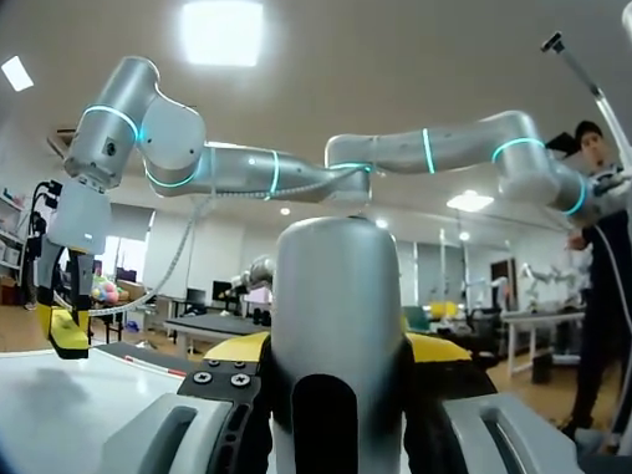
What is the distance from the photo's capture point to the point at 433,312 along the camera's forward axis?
4261mm

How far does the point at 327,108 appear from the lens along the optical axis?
2.284 meters

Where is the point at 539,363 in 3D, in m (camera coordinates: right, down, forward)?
(2.320, 1.422, 1.802)

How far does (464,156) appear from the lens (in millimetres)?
457

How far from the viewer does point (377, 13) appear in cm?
125.4

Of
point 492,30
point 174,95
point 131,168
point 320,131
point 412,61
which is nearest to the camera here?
point 492,30

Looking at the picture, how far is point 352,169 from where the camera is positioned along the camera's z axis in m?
0.537

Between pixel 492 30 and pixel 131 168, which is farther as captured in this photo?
pixel 131 168

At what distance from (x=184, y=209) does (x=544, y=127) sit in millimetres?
5761

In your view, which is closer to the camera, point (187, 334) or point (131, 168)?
point (187, 334)

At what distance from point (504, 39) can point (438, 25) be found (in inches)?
21.66

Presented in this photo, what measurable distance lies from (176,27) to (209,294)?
13.236 ft

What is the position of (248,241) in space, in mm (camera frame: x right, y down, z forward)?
(-1253, 98, 4763)

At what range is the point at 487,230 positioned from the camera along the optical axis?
15.711ft

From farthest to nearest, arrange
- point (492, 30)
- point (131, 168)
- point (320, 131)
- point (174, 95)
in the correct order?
point (131, 168)
point (320, 131)
point (174, 95)
point (492, 30)

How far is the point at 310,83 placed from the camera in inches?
78.10

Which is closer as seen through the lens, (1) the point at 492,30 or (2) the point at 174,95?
(1) the point at 492,30

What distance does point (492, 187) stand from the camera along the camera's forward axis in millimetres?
3238

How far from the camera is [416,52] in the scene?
1526mm

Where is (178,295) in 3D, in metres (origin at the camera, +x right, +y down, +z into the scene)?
(-2.482, 1.060, 4.203)

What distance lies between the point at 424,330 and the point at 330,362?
2.247 m

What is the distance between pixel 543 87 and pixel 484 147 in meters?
2.258

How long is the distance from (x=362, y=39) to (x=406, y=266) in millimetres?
4348
